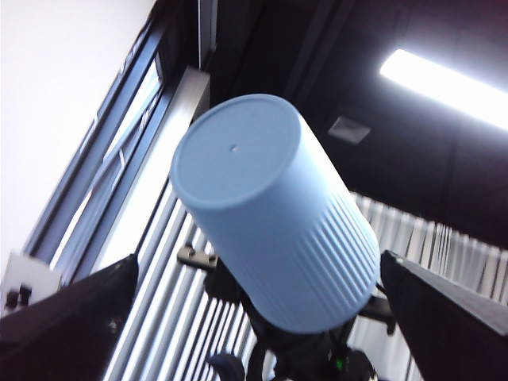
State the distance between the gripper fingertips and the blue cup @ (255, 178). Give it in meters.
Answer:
Approximately 0.046 metres.
